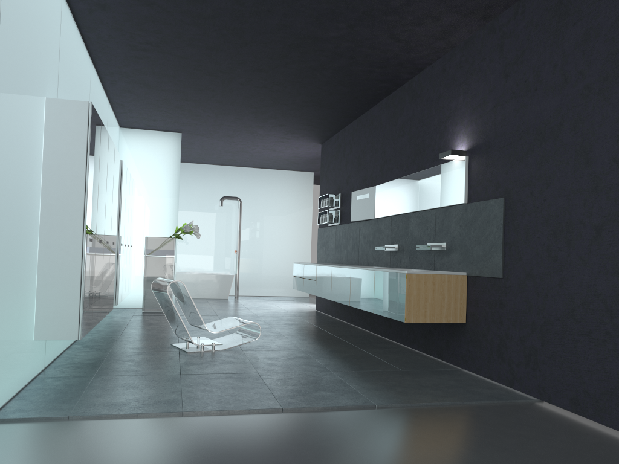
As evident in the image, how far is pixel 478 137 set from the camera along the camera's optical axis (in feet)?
19.3

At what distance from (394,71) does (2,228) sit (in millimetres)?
5376

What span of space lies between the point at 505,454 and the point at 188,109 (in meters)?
8.04

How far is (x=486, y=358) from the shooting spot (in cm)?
555

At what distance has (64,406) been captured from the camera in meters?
4.07

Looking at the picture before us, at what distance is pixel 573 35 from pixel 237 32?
142 inches

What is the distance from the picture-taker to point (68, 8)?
226 inches

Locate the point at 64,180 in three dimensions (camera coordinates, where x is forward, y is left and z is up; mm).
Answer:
(4927, 2254, 577)

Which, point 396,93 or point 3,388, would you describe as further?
point 396,93

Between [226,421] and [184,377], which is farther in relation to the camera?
[184,377]

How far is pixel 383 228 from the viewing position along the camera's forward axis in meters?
8.39

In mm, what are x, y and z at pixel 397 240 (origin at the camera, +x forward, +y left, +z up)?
(7844, -1287, 52)

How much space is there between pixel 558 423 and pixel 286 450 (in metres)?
2.20

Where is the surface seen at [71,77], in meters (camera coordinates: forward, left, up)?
(6.05, 2.68, 1.88)

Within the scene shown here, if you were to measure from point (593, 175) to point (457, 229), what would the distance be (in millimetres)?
2059

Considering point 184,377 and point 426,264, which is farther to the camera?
point 426,264

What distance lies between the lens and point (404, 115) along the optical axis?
308 inches

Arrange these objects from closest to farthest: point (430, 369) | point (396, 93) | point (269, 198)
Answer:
point (430, 369) → point (396, 93) → point (269, 198)

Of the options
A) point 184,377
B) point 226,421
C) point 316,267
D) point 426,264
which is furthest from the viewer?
point 316,267

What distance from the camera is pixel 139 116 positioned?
33.7 ft

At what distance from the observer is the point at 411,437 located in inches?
145

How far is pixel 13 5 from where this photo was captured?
12.7 feet

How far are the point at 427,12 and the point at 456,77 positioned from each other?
107 cm
